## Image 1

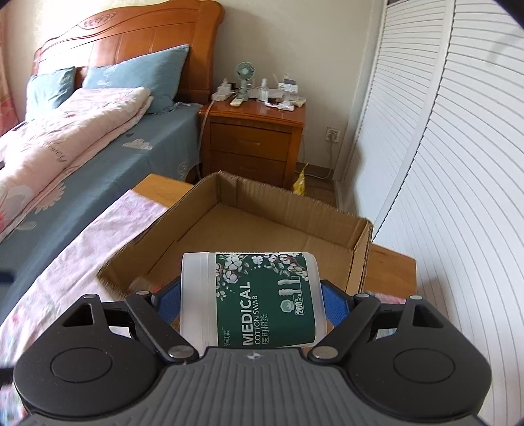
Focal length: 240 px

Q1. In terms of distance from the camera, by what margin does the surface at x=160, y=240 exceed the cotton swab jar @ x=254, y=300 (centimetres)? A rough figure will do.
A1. The surface at x=160, y=240 sits 19cm further back.

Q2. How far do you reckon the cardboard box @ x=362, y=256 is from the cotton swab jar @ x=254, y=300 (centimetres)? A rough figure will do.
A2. About 22cm.

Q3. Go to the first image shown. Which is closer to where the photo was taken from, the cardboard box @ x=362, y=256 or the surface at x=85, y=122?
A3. The cardboard box @ x=362, y=256 is closer to the camera.

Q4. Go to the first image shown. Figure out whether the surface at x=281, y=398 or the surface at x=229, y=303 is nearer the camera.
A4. That would be the surface at x=281, y=398.

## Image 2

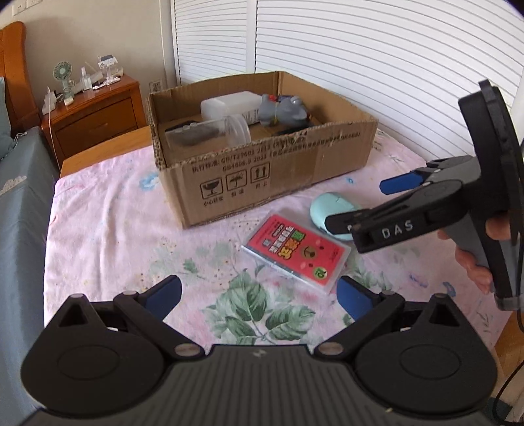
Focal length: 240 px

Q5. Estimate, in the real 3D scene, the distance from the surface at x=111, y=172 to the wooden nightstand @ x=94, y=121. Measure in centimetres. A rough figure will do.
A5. It comes to 79cm.

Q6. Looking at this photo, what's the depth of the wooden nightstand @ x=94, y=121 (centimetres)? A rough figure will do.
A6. The camera is 81cm from the wooden nightstand @ x=94, y=121.

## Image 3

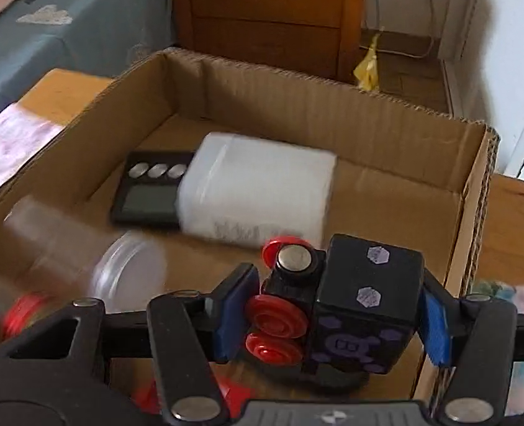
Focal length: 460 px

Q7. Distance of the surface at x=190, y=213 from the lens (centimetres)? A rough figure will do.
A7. I'd say 27cm.

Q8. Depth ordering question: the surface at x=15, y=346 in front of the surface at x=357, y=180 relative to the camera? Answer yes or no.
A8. Yes

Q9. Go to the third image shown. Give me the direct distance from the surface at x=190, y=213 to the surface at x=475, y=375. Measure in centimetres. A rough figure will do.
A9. Around 22cm, point to point.

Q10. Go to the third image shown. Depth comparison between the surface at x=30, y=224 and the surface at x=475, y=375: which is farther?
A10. The surface at x=30, y=224 sits farther back.

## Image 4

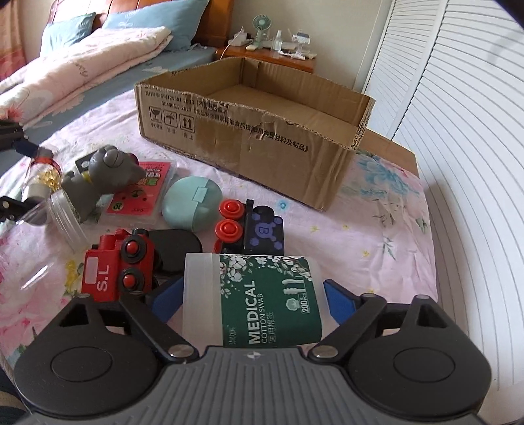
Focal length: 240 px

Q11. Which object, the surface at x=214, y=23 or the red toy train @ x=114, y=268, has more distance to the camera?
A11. That would be the surface at x=214, y=23.

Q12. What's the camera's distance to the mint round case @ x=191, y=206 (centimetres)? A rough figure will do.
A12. I'd say 19cm.

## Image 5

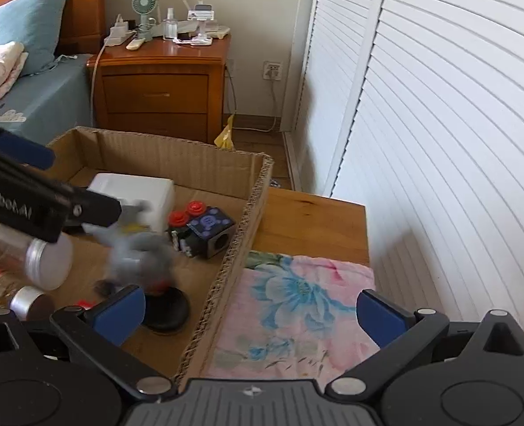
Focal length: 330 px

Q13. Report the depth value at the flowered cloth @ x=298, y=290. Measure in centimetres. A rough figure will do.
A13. It's 30cm away.

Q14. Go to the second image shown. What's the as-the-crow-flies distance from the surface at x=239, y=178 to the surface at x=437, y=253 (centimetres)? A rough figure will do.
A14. The distance is about 23cm.

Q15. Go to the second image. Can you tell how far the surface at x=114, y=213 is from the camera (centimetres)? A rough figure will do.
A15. That's 25cm.

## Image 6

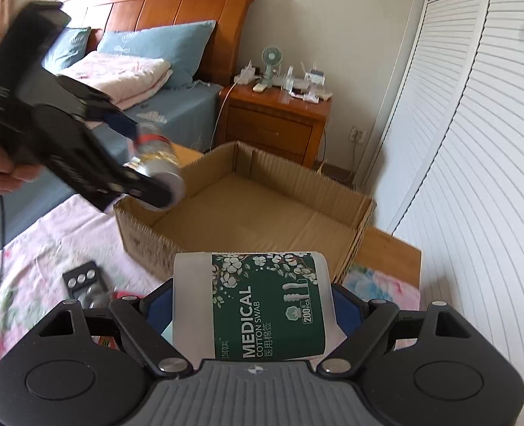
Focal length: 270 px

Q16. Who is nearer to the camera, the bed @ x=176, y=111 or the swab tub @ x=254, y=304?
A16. It looks like the swab tub is nearer.

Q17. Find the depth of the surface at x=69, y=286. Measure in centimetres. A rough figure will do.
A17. It's roughly 27cm from the lens.

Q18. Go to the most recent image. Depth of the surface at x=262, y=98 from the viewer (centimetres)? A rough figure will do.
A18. 110cm or so.

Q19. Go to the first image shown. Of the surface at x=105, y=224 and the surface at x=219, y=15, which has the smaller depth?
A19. The surface at x=105, y=224.

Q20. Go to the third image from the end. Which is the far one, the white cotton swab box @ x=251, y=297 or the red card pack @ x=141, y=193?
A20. That would be the red card pack.

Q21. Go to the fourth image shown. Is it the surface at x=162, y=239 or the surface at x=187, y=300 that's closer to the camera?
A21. The closer one is the surface at x=187, y=300.

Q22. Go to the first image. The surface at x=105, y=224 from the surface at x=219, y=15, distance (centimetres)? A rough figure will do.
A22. 120cm or so.

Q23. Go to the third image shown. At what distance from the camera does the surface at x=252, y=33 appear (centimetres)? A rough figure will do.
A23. It's about 108cm away.

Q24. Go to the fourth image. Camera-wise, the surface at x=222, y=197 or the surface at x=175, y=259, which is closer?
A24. The surface at x=175, y=259 is nearer.

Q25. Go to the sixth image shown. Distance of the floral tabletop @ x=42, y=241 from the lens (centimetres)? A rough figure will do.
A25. It's roughly 31cm from the lens.

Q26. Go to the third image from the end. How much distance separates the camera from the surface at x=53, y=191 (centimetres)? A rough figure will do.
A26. Approximately 19cm.

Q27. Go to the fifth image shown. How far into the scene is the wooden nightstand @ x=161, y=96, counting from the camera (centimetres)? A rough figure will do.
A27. Roughly 105cm from the viewpoint.

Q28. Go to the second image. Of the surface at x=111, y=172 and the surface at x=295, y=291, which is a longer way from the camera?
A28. The more distant is the surface at x=111, y=172.

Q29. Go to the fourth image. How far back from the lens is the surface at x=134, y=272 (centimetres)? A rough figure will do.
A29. Looks like 13cm.

